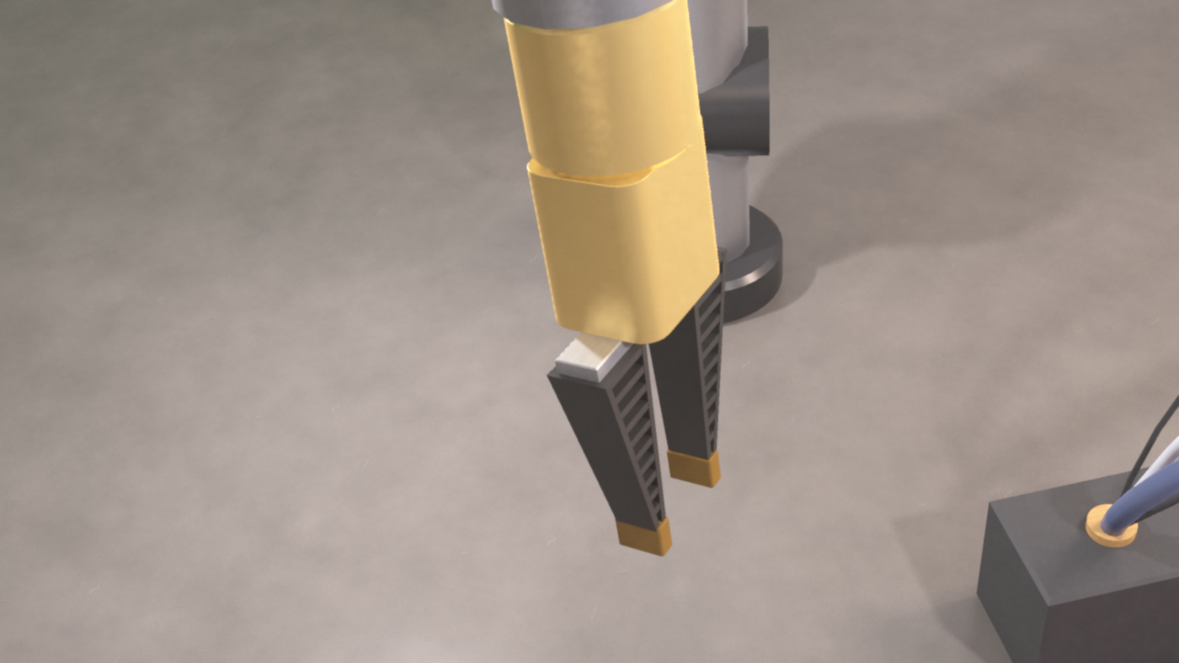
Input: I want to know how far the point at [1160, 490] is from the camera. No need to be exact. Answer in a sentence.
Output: From where the picture was taken, the point at [1160, 490] is about 69 centimeters away.
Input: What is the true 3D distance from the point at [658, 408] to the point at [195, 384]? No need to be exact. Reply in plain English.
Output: Straight-line distance, the point at [658, 408] to the point at [195, 384]: 31 centimeters.
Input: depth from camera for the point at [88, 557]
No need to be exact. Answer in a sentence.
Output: In this image, the depth of the point at [88, 557] is roughly 90 centimeters.
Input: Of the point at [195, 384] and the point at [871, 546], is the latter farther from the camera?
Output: no
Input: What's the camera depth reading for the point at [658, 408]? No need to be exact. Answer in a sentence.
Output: Relative to the camera, the point at [658, 408] sits at a depth of 96 centimeters.
